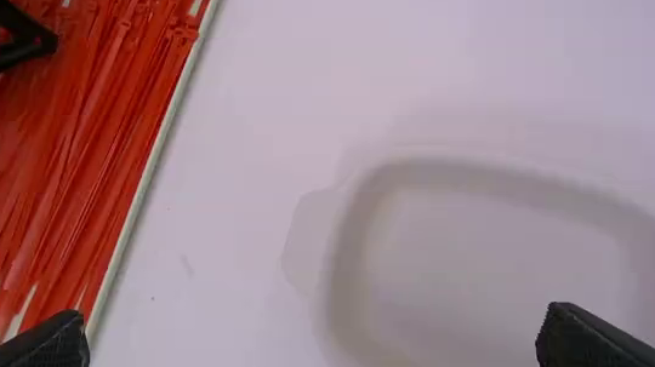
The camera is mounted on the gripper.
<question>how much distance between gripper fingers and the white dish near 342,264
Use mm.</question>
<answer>around 203 millimeters</answer>
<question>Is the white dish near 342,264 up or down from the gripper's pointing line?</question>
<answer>down</answer>
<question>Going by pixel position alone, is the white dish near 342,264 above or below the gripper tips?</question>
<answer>above</answer>
